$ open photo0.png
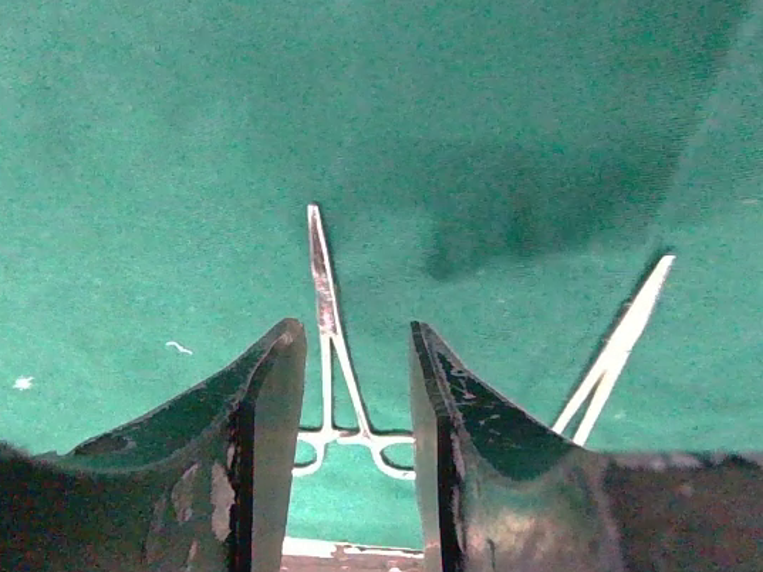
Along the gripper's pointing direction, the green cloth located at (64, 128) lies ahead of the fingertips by 3.0 cm.
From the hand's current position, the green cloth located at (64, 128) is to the left.
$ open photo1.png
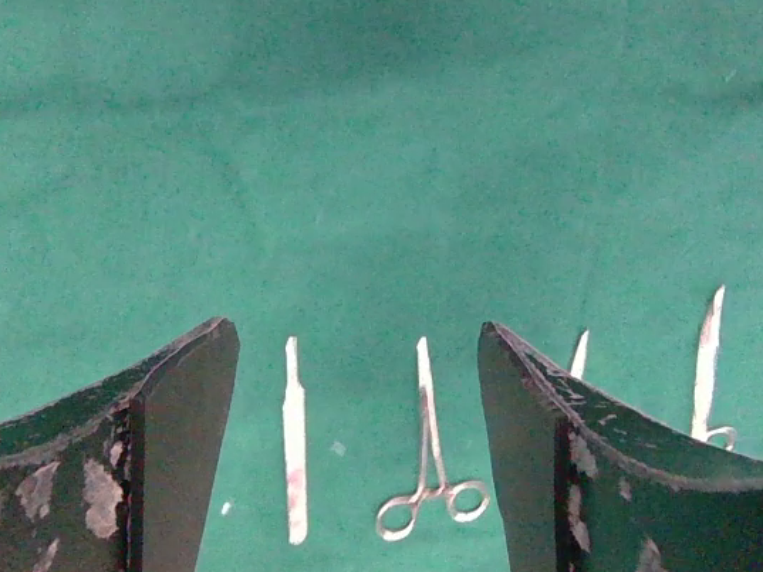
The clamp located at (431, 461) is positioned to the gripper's right.
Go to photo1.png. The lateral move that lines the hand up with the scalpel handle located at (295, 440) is 3.7 cm left.
